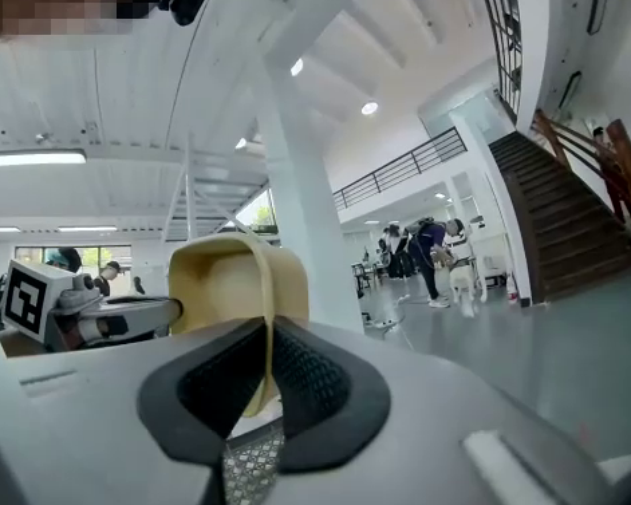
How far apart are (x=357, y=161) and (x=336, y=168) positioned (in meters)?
0.96

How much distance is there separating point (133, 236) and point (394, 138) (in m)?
8.52

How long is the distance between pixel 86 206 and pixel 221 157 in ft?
12.63

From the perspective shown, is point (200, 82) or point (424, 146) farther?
point (424, 146)

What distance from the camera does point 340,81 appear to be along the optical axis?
496.4 centimetres

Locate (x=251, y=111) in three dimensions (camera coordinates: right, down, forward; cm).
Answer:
(-50.9, -119.4, 140.3)

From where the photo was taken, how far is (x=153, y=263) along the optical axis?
4205 millimetres

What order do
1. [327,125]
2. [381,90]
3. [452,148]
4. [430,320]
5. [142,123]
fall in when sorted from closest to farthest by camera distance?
[142,123] < [430,320] < [452,148] < [381,90] < [327,125]

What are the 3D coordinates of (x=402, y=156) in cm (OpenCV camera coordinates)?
(292.3, -299.6, 603.4)

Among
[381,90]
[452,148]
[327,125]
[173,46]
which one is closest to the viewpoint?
[173,46]

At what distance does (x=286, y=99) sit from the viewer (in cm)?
102.5

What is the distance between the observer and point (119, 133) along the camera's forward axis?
4.186 feet

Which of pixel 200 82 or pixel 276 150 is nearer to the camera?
pixel 276 150

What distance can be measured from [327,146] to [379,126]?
2.42 m

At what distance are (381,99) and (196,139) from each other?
6.91 metres

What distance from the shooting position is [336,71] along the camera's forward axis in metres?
4.57

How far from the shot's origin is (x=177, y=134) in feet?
5.51

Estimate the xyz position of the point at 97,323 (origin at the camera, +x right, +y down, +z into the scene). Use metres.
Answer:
(-0.203, 0.080, 0.124)

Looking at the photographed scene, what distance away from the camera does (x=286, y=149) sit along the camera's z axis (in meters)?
0.94

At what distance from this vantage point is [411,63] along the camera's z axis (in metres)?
4.79

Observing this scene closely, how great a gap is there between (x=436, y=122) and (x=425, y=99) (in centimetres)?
104.3

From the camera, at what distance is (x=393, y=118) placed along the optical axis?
5.99 metres

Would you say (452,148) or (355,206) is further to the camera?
(355,206)
